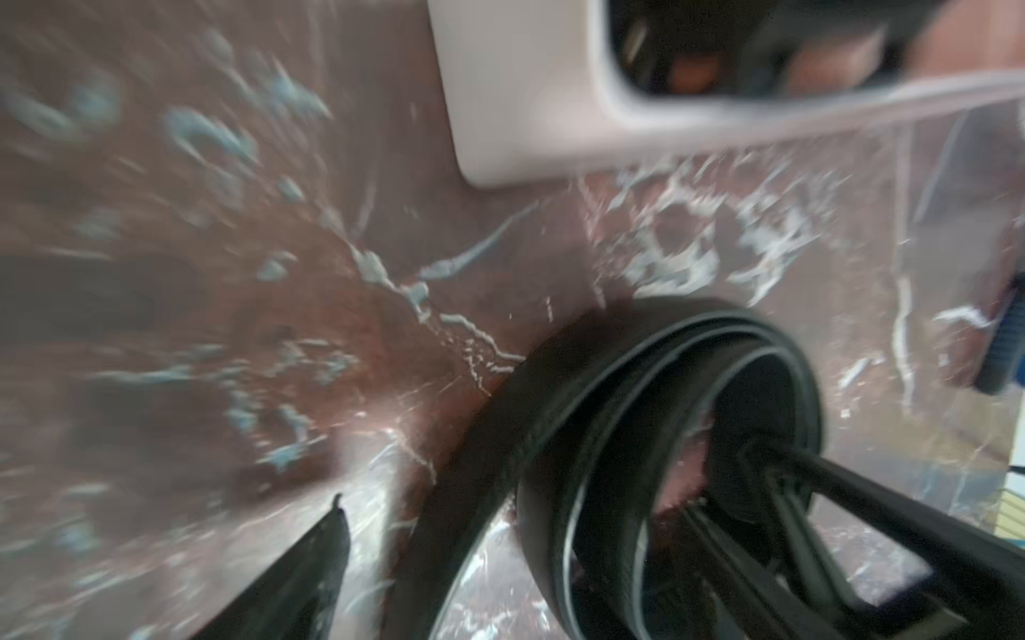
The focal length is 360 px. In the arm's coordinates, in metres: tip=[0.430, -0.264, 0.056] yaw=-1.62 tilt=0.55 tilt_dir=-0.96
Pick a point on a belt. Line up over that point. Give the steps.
Belt: pixel (578, 436)
Where the gripper would land: (505, 510)
Error right in the picture ≈ 0.024 m
Error up in the picture ≈ 0.015 m
Picture right, in the arm's axes = (cos(yaw), sin(yaw)) = (cos(-1.62), sin(-1.62)) = (-0.049, -0.999)
Picture up, in the arm's axes = (-sin(yaw), cos(yaw)) = (0.999, -0.049)
Move = error right × picture right + error up × picture up = 0.024 × (-0.049, -0.999) + 0.015 × (0.999, -0.049) = (0.014, -0.025) m
Target = tip + move = (0.430, -0.264) + (0.014, -0.025) = (0.444, -0.289) m
Distance to move = √(0.014² + (-0.025)²) = 0.029 m
Lined up already (within 0.02 m)? 0.029 ≥ 0.02, so no
